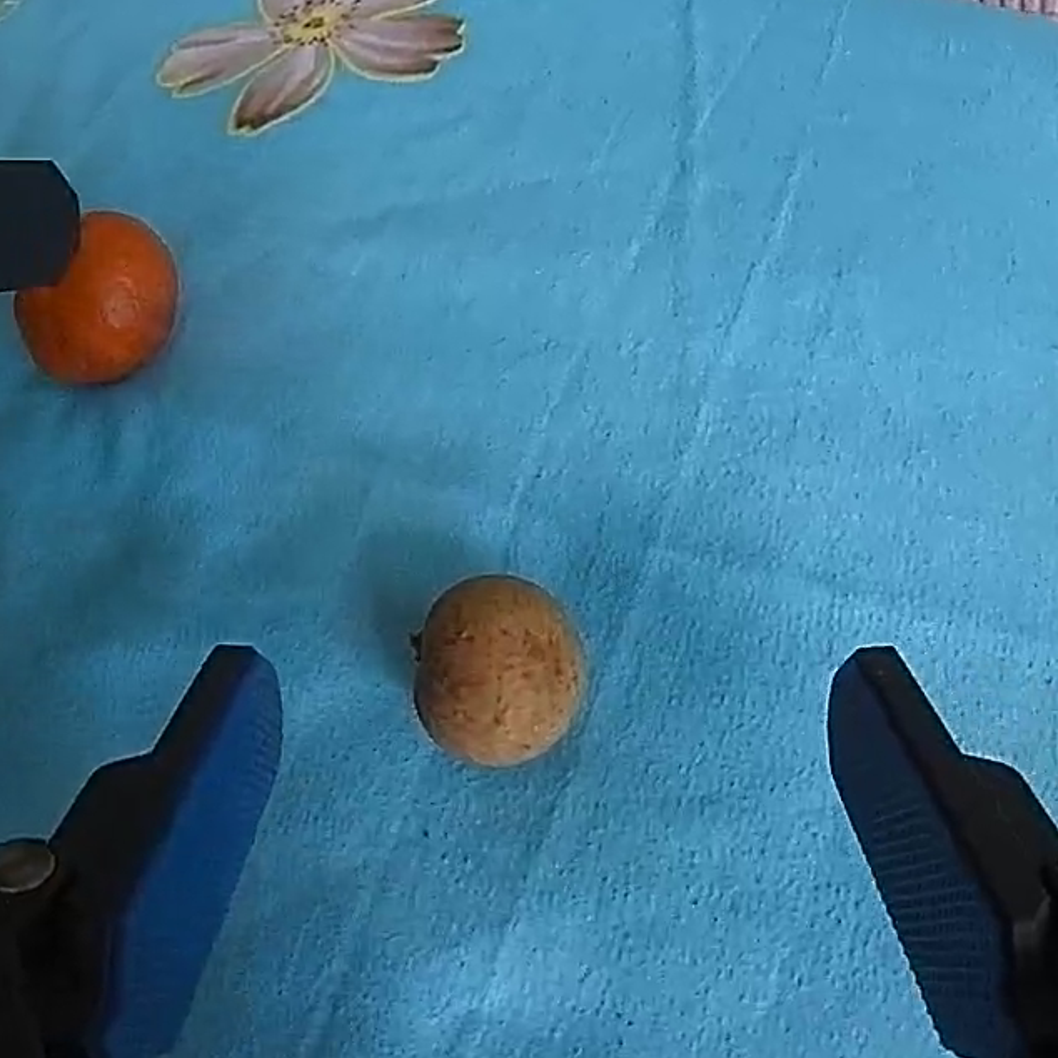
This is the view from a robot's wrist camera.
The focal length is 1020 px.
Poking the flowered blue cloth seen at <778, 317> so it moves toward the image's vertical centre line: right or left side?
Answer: Right.
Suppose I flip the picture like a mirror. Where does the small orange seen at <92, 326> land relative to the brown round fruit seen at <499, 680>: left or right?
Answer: Right.
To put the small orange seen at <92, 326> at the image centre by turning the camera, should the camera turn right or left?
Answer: Left.
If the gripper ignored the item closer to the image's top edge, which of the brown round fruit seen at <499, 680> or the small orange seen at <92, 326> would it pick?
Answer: The brown round fruit.
